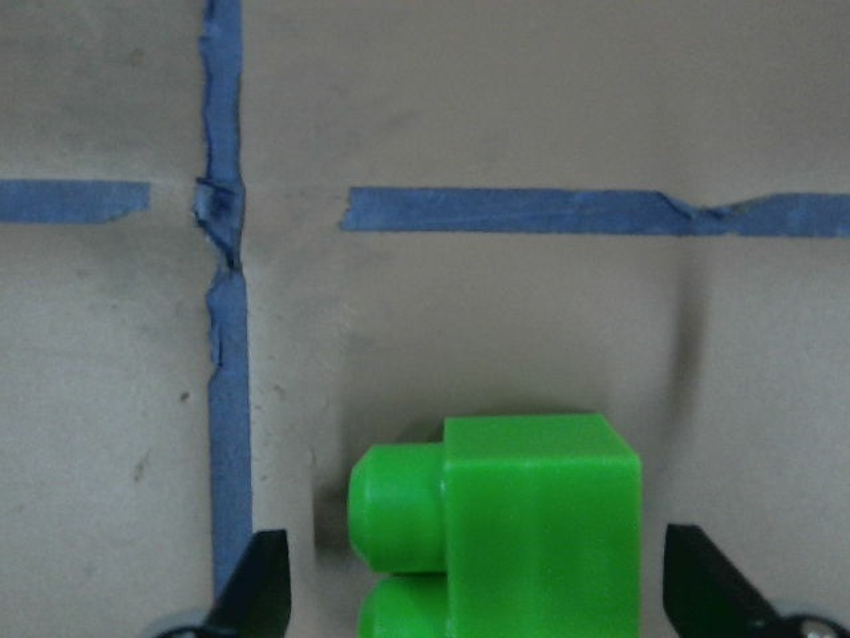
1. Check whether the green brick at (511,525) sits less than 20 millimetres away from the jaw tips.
No.
